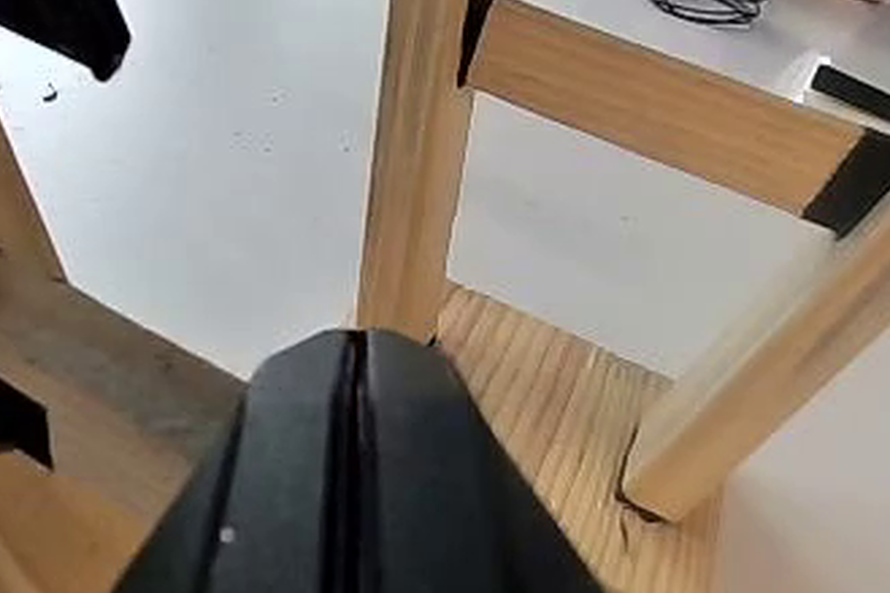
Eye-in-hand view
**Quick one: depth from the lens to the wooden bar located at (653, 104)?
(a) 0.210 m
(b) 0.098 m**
a

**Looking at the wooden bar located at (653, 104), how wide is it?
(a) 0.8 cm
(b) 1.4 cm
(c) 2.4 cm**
c

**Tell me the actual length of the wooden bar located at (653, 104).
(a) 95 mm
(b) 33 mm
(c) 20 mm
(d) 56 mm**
a

